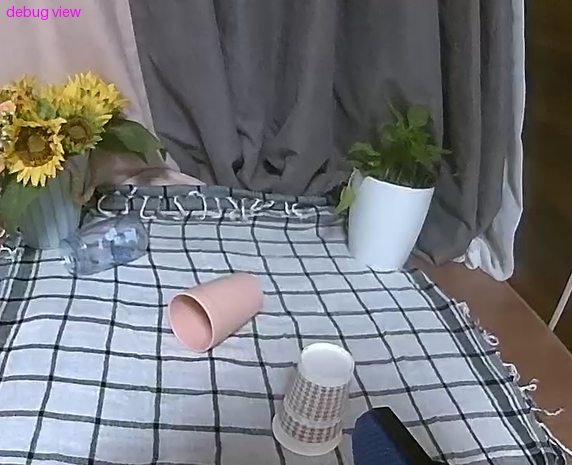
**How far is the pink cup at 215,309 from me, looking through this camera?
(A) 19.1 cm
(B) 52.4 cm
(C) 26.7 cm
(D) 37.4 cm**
B

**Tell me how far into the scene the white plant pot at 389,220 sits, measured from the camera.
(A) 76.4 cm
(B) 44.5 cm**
A

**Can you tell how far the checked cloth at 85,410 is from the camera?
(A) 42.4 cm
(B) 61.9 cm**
A

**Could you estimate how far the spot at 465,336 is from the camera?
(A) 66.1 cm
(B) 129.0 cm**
A

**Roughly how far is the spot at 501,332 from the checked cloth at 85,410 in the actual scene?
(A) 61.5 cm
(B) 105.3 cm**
A

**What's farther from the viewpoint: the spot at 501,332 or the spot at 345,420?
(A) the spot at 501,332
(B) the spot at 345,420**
A

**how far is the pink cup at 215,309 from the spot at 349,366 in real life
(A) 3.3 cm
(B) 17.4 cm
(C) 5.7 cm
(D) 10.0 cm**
B

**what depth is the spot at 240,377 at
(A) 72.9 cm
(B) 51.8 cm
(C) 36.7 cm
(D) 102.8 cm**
B

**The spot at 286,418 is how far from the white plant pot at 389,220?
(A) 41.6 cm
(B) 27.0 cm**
A

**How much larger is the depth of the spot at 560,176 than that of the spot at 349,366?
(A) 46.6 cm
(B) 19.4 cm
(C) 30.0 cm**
C

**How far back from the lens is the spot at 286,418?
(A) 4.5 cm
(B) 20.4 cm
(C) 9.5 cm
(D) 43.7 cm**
D

